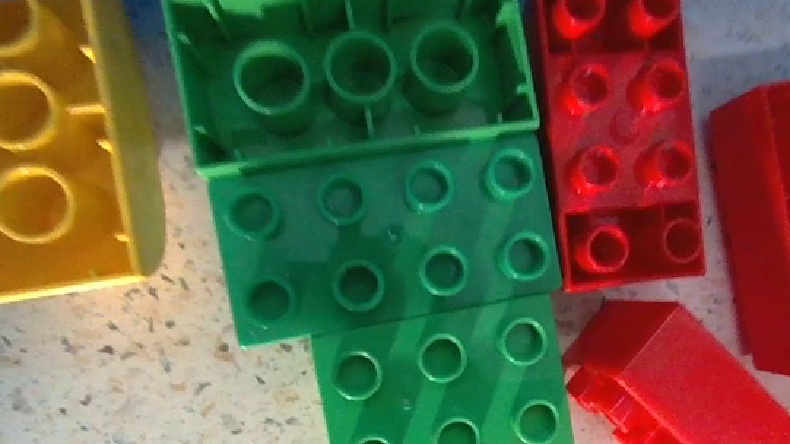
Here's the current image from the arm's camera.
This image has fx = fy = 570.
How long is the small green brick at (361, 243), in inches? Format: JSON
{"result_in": 2.4}
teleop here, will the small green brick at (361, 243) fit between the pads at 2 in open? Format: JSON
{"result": true}
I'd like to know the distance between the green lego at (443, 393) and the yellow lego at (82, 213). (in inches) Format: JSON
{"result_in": 2.8}
